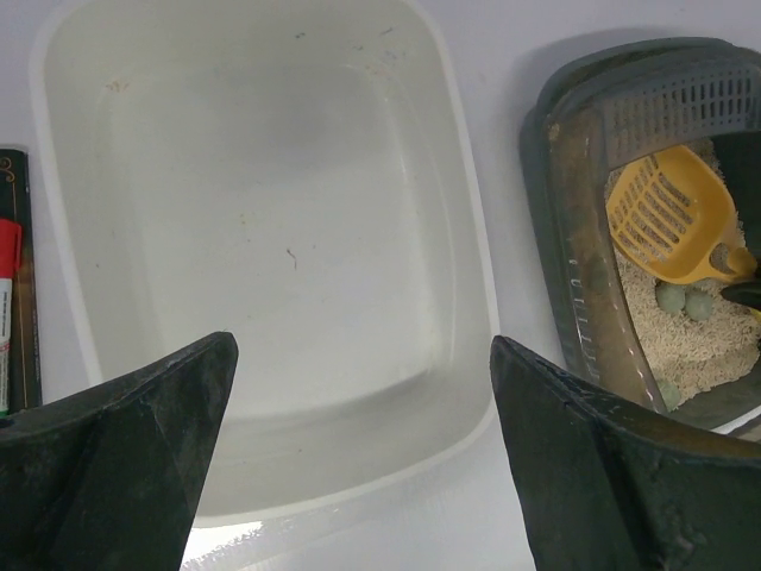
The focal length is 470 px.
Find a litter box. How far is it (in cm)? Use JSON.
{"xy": [541, 204], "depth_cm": 42.3}
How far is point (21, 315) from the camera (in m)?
0.330
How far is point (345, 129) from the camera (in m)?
0.397
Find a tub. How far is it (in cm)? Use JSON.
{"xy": [263, 204], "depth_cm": 38.0}
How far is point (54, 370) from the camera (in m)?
0.342
